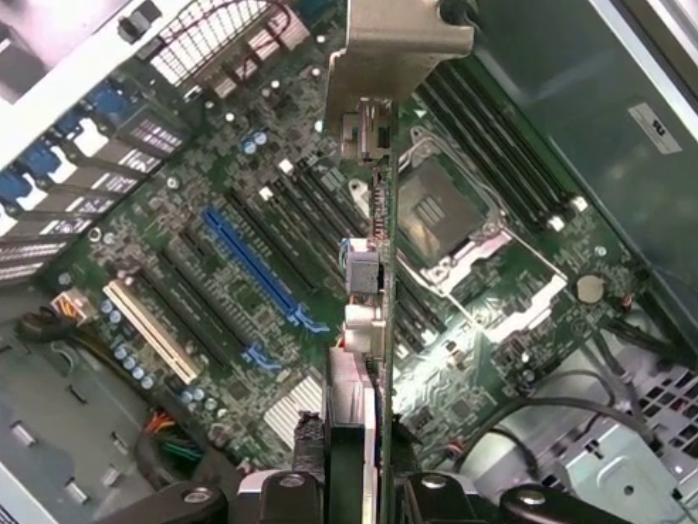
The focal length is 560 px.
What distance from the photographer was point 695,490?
0.329 metres

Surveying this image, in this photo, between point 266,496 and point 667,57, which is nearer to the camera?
point 266,496

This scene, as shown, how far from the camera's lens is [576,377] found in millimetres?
406

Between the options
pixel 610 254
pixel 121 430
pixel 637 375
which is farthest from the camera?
pixel 637 375

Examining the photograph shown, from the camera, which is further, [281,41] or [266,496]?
[281,41]

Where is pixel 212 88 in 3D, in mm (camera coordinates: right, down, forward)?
(-89, -112, 359)

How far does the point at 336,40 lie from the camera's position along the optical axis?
0.377 meters

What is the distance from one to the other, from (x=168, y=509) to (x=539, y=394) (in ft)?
1.163

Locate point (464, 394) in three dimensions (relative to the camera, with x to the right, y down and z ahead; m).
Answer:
(0.081, 0.093, 0.398)

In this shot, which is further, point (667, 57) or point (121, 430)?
point (121, 430)

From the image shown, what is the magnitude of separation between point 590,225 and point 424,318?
133mm

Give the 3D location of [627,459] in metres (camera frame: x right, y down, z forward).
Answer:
(0.159, 0.113, 0.323)

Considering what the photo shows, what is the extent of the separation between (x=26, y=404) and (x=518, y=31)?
33.5 cm

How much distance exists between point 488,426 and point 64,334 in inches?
11.33

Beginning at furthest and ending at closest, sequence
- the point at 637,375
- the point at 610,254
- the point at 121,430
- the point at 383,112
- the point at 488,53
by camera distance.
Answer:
the point at 637,375 → the point at 610,254 → the point at 488,53 → the point at 121,430 → the point at 383,112

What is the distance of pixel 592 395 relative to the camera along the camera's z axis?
410mm

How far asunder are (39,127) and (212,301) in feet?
0.579

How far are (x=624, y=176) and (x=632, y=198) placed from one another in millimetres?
18

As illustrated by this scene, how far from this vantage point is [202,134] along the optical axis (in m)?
0.375

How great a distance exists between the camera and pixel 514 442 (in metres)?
0.411

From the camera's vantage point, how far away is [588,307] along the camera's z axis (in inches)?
15.72

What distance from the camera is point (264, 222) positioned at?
1.246 feet

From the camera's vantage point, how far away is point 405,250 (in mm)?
387
